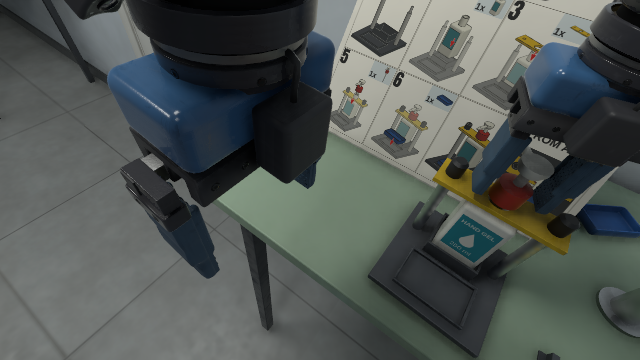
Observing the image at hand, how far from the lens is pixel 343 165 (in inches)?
19.02

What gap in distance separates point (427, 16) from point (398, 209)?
0.286m

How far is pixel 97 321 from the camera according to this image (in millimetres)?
998

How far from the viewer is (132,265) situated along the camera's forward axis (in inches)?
44.49

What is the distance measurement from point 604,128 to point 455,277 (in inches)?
9.38

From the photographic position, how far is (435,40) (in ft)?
1.392

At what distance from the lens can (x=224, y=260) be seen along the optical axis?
118.0 centimetres

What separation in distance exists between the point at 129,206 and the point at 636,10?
154.3 centimetres

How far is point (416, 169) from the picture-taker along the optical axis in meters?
0.472

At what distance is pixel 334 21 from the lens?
0.674 metres

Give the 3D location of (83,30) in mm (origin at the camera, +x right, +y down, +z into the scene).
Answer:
(-1281, -810, 1568)

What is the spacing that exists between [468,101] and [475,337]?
1.012 feet

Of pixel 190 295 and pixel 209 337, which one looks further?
pixel 190 295

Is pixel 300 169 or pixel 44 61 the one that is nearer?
pixel 300 169

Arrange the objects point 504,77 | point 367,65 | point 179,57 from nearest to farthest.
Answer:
point 179,57
point 504,77
point 367,65

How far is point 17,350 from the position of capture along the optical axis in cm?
92.5

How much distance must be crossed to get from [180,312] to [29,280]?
1.875 feet

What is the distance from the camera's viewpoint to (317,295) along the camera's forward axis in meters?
1.128

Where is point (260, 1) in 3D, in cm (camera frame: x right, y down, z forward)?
(-1.9, -5.7, 9.3)

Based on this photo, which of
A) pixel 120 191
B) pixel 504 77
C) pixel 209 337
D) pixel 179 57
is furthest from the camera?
pixel 120 191

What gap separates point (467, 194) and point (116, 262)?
1.297m

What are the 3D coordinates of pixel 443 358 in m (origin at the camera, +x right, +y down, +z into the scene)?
(0.134, 0.194, 0.315)

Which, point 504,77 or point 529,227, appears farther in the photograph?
point 504,77
